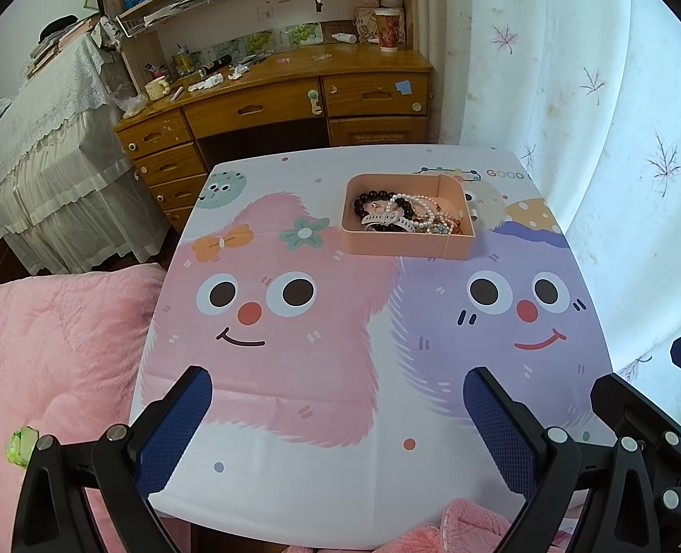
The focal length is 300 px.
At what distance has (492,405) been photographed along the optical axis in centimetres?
8.5

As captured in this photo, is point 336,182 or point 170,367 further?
point 336,182

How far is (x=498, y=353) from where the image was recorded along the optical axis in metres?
0.316

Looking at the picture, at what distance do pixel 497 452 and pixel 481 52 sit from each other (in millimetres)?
661

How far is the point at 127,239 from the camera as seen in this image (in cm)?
117.7

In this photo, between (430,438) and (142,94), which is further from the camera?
(142,94)

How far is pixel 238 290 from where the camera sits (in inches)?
16.00

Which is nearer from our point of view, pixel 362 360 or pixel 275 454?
pixel 275 454

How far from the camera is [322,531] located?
22.6 cm

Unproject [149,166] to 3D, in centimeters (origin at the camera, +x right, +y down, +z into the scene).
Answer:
(-78.7, -46.3, 100.6)

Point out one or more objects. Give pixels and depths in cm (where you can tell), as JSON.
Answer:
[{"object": "white curtain", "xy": [629, 149]}, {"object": "cartoon-print table", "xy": [287, 481], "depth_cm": 26.1}, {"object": "wooden desk", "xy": [287, 99], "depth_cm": 83.7}, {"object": "pink quilt", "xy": [44, 343]}, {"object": "pink box", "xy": [404, 245], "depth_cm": 39.0}]

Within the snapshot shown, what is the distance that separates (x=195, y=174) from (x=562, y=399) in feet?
4.264

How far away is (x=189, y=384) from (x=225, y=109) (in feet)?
3.370

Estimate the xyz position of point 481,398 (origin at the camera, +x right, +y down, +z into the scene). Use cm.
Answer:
(5.1, 4.4, 9.4)

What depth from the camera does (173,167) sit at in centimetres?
102.9

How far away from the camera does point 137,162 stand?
98.1cm

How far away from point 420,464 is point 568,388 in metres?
0.209

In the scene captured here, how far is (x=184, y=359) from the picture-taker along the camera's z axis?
35.2 cm
